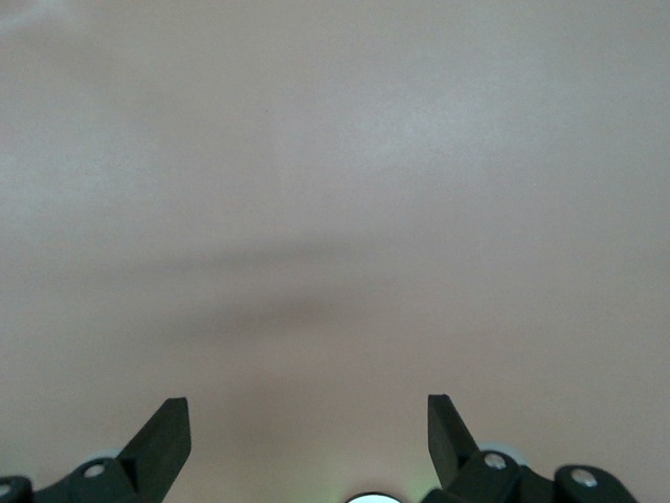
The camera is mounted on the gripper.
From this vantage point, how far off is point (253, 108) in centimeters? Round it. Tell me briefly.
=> Roughly 62 cm from the viewpoint.
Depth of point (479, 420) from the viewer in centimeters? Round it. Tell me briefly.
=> 68 cm.
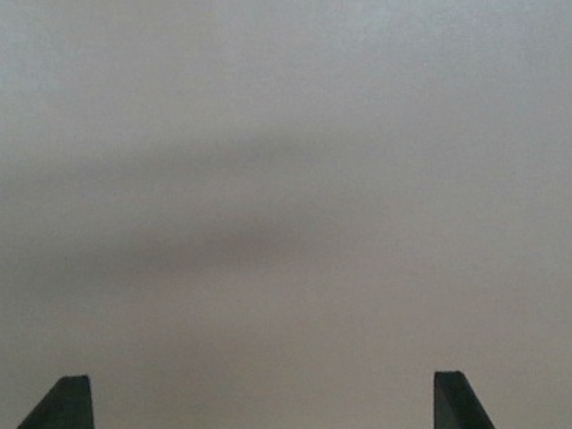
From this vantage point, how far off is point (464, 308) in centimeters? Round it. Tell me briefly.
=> Roughly 66 cm from the viewpoint.
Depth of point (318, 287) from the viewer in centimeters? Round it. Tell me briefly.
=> 67 cm.
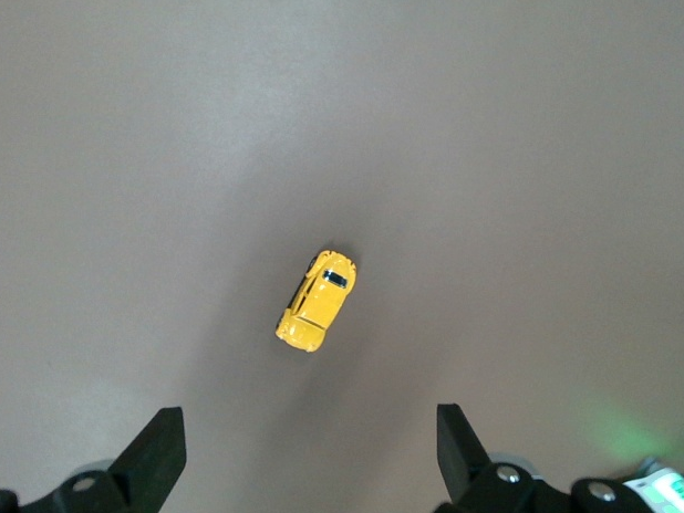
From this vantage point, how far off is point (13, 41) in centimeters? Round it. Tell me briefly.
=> Roughly 37 cm from the viewpoint.
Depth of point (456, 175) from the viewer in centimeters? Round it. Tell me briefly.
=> 45 cm.
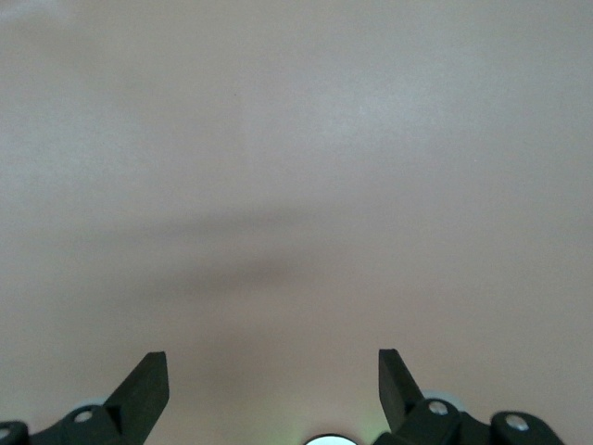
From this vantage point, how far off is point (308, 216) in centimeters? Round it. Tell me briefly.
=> Roughly 64 cm from the viewpoint.
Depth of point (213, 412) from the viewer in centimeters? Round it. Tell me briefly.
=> 72 cm.
